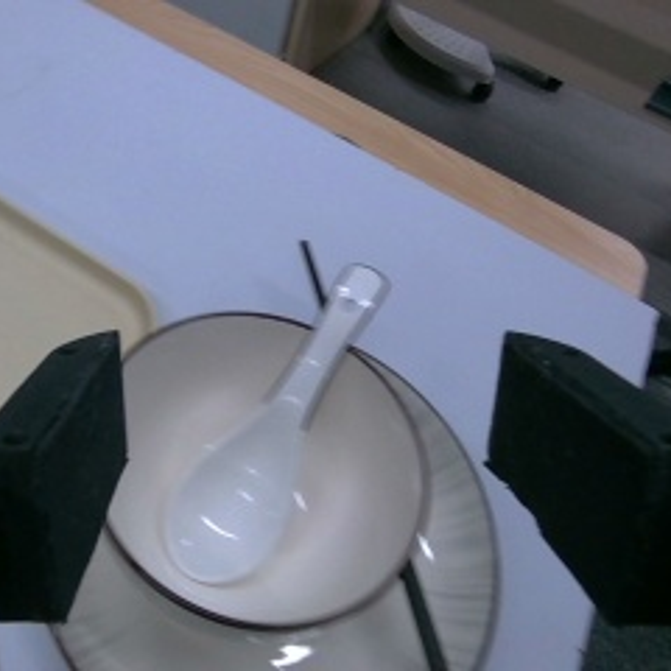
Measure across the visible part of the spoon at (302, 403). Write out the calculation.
Actual size: about 13.1 cm
Edges: (190, 573), (385, 280)
Size in pixels = sqrt((385 - 190)^2 + (573 - 280)^2) = 352 px
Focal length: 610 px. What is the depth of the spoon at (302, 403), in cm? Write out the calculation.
Depth = focal length * actual size / size in pixels = 610 * 13.1 / 352 = 22.7 cm
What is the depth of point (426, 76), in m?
1.800
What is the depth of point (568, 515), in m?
0.081
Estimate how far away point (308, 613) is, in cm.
19.5
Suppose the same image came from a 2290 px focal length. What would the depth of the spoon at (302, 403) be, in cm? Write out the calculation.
Depth = focal length * actual size / size in pixels = 2290 * 13.1 / 352 = 85.2 cm
